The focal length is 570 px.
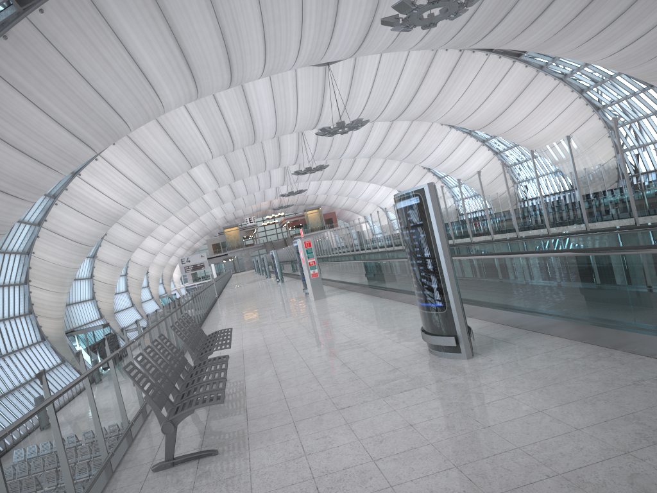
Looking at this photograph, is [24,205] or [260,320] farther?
[24,205]

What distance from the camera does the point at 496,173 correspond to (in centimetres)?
997

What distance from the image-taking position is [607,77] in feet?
140

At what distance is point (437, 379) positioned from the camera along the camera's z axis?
5.45 meters

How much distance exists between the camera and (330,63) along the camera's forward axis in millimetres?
41093

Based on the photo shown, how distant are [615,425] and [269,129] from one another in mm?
45403

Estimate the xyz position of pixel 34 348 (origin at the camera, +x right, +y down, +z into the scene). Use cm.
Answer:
(-2114, 737, 4097)

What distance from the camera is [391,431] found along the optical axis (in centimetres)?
430

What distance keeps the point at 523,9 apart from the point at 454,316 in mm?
29012

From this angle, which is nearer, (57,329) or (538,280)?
(538,280)

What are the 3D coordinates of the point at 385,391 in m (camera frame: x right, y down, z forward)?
(0.55, 1.38, 5.43)

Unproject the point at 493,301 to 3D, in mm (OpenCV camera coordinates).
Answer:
(2212, 734, 7616)

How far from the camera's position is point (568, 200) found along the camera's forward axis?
8070mm

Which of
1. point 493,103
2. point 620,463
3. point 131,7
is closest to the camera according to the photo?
point 620,463

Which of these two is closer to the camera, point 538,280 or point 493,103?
point 538,280

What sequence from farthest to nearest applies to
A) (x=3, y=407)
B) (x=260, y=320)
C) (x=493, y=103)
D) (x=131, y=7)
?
(x=493, y=103) > (x=131, y=7) > (x=260, y=320) > (x=3, y=407)

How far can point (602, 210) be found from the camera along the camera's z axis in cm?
738

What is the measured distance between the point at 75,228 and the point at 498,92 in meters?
35.1

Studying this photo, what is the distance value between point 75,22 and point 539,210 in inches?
801

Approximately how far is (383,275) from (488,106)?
3952 centimetres

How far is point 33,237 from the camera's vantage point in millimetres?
40340

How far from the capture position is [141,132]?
40.1 m

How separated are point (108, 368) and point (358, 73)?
1580 inches
